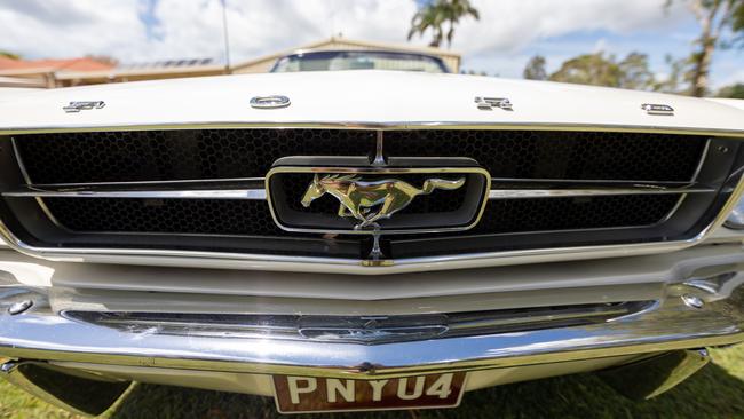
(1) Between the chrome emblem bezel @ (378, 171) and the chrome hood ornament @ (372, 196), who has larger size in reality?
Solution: The chrome emblem bezel
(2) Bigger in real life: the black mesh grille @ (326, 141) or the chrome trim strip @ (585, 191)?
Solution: The black mesh grille
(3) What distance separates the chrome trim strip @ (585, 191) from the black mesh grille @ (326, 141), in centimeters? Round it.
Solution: 41 centimeters
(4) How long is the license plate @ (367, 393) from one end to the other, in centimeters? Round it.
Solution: 27 centimeters
